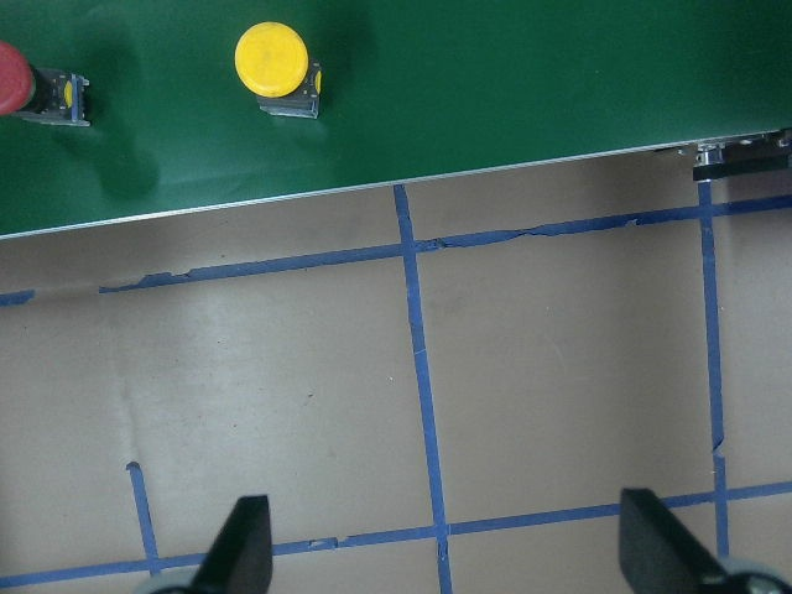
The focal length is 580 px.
Operator: Point to the red button. Not visible? Then just say missing.
Robot: (9,77)
Operator: Point to the yellow button. Not visible? Then just say missing.
Robot: (272,60)
